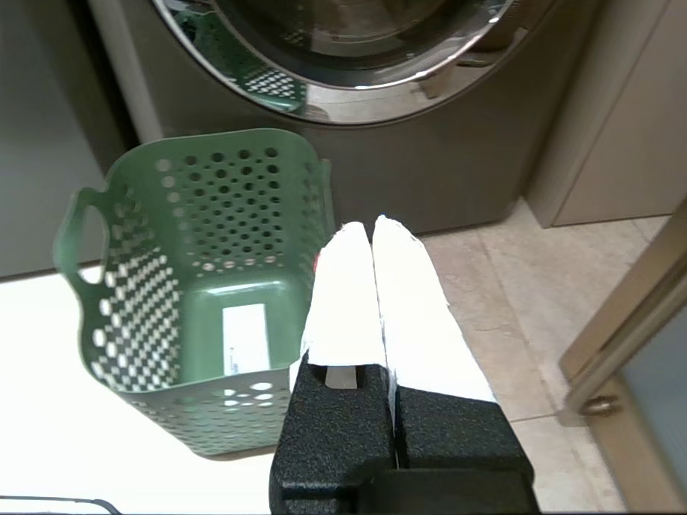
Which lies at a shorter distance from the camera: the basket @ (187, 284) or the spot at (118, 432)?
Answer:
the spot at (118, 432)
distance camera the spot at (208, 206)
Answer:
77.0 centimeters
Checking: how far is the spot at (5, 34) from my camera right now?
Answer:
57.7 centimeters
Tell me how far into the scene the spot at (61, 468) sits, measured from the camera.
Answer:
69.1 centimeters
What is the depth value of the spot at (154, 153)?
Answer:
67.6 centimeters
